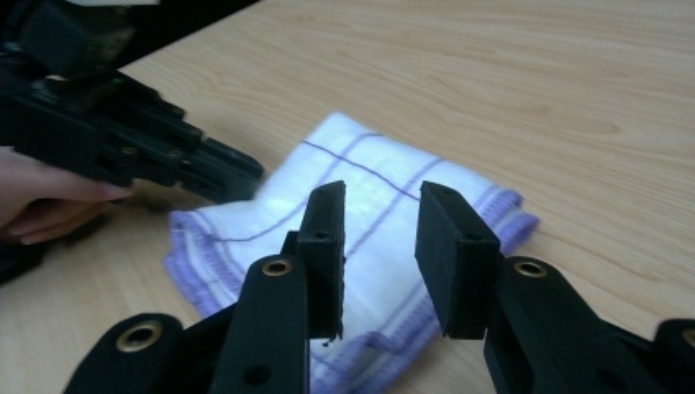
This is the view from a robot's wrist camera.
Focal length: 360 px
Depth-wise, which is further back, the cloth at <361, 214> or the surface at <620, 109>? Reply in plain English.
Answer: The farther one is the surface at <620, 109>.
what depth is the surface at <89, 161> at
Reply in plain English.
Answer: 177 mm, roughly.
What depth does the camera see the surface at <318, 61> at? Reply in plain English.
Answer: About 367 mm from the camera.
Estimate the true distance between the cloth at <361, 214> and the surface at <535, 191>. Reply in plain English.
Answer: Approximately 98 mm.
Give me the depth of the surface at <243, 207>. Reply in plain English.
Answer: 210 mm from the camera.
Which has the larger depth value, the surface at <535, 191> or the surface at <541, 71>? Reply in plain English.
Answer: I'd go with the surface at <541, 71>.
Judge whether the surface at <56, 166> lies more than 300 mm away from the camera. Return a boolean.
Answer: False
